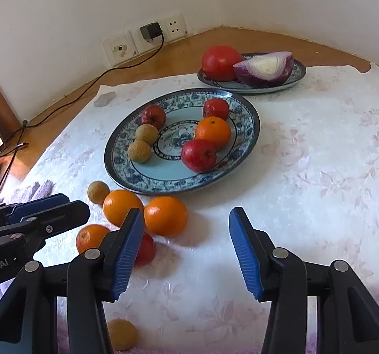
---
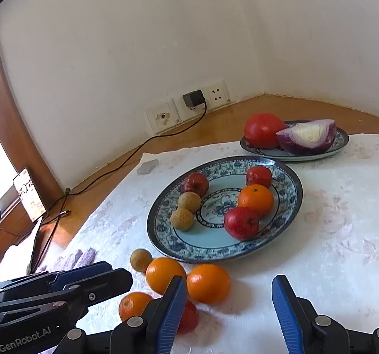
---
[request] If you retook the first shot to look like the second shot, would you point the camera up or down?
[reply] up
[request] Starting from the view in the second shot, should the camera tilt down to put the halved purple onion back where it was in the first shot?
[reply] yes
